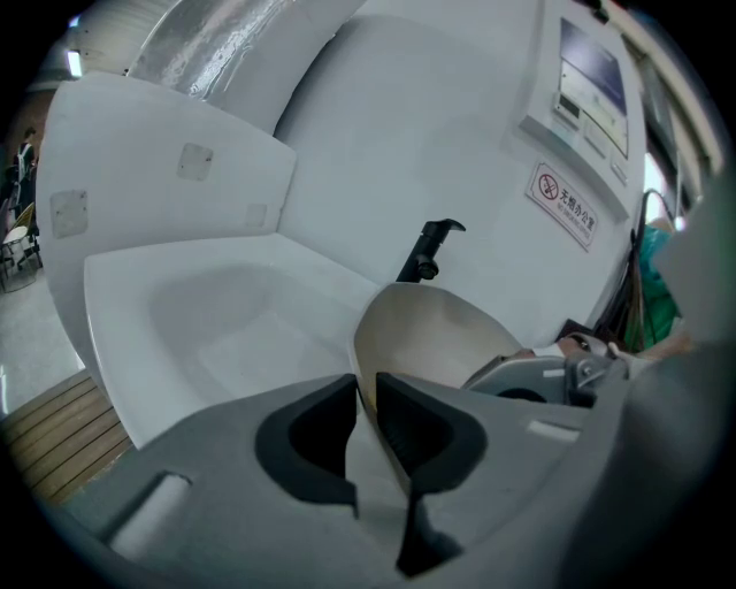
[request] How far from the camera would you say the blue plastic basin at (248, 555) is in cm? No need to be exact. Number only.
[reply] blue plastic basin not visible
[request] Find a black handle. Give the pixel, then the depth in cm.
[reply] (428, 247), 28 cm
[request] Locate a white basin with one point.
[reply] (217, 322)
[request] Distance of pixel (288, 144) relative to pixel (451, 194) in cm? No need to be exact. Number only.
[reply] 44
